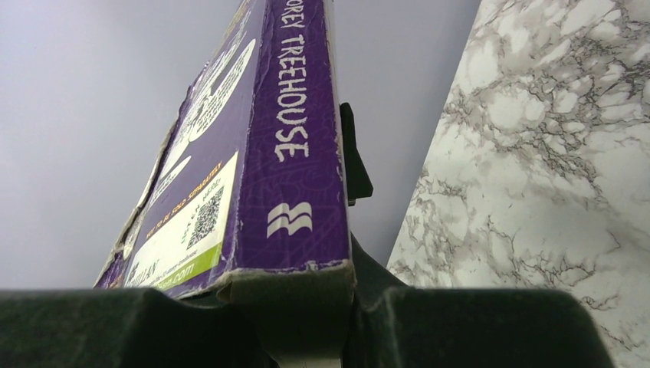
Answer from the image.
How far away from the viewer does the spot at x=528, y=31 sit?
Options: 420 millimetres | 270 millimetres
420 millimetres

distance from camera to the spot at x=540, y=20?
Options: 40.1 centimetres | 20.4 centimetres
40.1 centimetres

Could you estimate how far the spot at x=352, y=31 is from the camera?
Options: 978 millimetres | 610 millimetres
610 millimetres

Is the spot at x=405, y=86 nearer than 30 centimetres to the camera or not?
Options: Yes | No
No

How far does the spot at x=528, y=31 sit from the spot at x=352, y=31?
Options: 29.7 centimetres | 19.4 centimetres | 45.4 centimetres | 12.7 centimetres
29.7 centimetres

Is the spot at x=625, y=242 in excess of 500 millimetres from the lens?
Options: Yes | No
No

